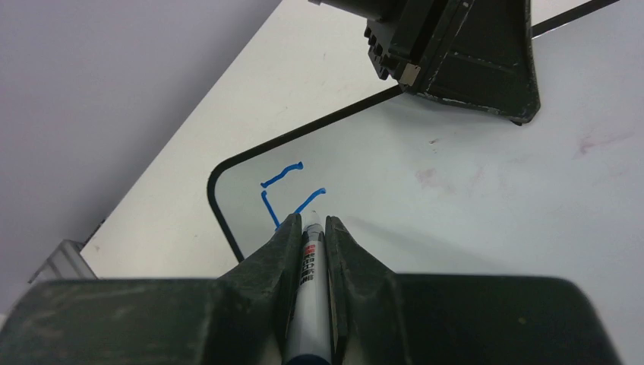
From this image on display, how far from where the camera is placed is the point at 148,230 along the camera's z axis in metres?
0.534

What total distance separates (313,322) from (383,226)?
5.48 inches

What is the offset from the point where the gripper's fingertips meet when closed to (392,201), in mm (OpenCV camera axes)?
(49, -6, 61)

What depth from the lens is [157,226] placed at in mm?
530

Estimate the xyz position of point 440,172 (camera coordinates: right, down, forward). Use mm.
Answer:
(76, -6, 205)

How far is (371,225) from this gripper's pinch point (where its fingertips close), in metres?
0.073

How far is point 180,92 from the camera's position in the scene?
65.1 centimetres

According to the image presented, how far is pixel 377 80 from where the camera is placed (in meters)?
0.499

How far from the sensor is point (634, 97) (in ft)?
0.606

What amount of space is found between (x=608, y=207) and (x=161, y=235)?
0.538m

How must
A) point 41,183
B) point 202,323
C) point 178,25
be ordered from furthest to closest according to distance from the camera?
point 178,25 → point 41,183 → point 202,323

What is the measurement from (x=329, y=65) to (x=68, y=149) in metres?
0.457

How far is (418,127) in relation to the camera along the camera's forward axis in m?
0.201

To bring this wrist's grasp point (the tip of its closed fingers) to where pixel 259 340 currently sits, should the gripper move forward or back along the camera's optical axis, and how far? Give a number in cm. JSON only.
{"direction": "back", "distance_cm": 9.6}

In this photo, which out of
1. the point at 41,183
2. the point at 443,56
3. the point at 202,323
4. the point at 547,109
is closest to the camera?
the point at 202,323

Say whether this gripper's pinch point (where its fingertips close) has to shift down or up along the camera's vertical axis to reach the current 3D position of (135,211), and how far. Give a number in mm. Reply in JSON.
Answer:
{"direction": "down", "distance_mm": 32}

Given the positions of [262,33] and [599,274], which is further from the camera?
[262,33]

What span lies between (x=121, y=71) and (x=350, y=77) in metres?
0.389

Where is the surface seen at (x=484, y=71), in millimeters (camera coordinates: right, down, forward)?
(86, -57, 170)

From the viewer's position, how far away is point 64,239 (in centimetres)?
59.3

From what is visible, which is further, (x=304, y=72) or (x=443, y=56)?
(x=304, y=72)

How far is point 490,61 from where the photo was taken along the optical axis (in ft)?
0.550

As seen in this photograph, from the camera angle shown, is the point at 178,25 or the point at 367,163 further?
the point at 178,25

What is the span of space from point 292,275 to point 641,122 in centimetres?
22.3

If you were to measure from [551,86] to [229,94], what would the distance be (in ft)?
1.746

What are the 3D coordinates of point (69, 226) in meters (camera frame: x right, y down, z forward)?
(-0.453, 0.080, 0.590)

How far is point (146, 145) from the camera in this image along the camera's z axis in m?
0.639
